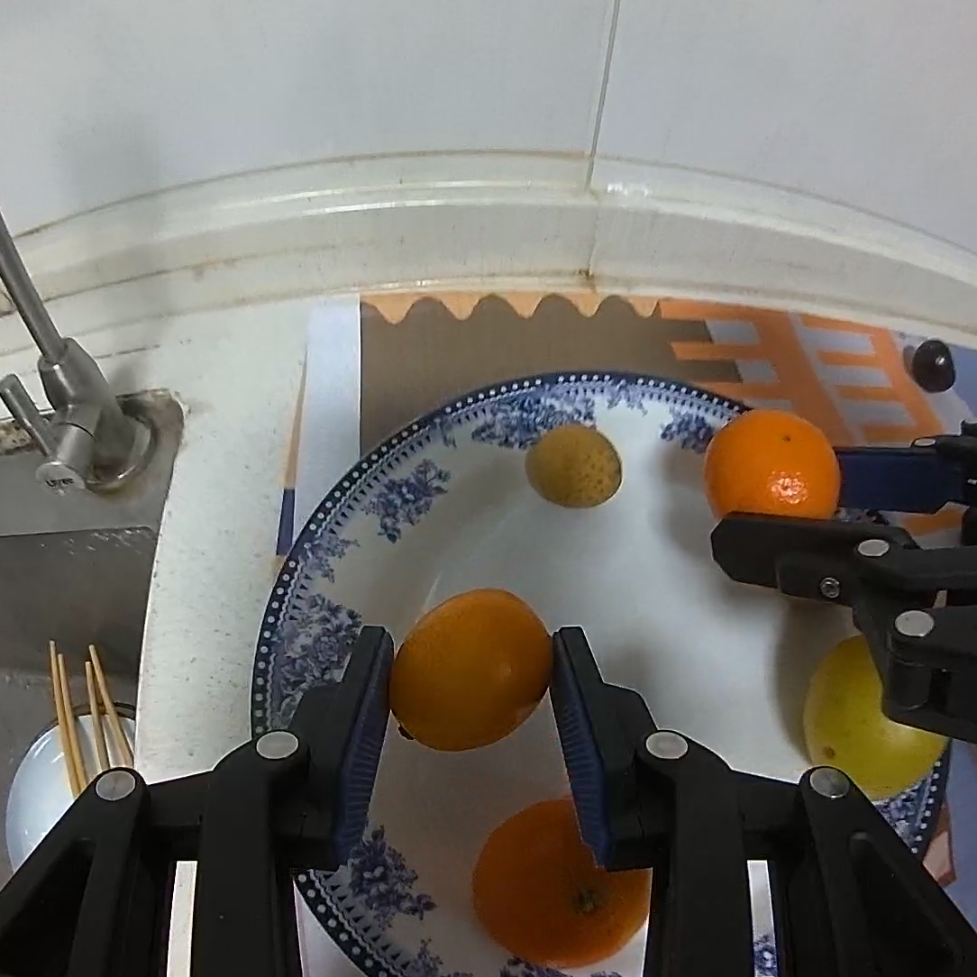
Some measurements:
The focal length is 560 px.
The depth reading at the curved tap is 6 inches.
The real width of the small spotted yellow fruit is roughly 1 inch.
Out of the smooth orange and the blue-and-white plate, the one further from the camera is the blue-and-white plate.
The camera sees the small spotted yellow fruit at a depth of 6 inches.
